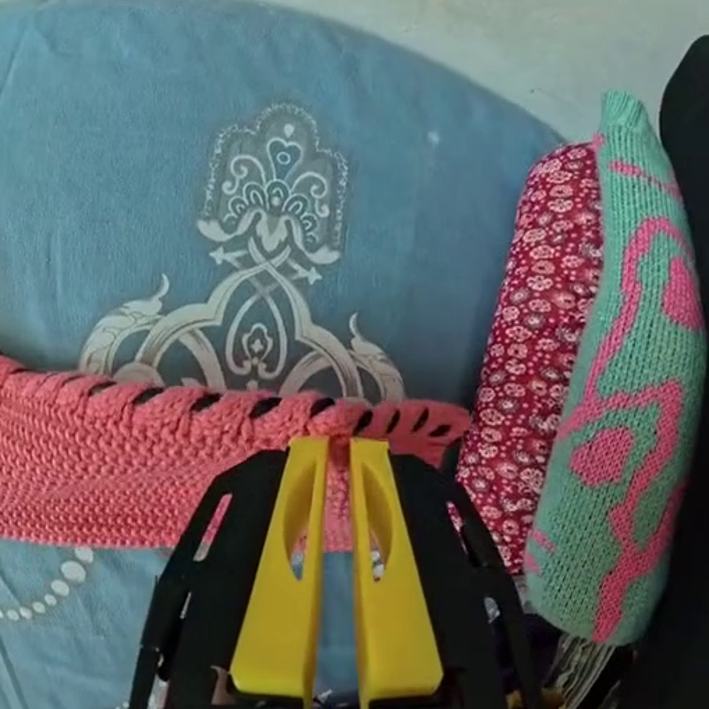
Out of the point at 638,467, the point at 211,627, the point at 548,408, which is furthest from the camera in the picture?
the point at 548,408

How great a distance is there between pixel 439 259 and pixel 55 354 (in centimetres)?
27.3

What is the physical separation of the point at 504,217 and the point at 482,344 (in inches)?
4.40

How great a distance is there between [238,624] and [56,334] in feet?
0.760

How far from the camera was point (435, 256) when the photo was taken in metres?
0.293

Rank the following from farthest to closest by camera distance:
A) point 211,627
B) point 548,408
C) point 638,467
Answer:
point 548,408 > point 638,467 > point 211,627

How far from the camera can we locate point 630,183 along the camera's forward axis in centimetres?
18.7

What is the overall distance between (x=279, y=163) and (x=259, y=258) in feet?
0.228

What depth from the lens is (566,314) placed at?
237 millimetres

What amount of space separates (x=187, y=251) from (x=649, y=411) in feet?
0.927

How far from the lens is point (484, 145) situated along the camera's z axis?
311mm

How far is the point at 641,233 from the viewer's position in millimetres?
182

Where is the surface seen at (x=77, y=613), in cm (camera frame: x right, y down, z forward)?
(-20.2, 17.2, 19.2)

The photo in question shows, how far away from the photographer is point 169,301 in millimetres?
230

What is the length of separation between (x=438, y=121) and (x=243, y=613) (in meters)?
0.351

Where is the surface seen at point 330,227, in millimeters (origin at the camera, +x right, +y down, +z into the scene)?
(-16, -88, 267)

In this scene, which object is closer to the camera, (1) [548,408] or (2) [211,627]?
(2) [211,627]

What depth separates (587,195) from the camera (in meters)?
0.230

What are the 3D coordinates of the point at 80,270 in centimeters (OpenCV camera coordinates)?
(-16.8, -6.1, 21.0)

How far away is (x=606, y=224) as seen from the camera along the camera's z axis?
203 mm

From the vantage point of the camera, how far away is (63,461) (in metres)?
0.174

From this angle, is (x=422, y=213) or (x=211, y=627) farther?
(x=422, y=213)

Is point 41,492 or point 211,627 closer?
point 211,627
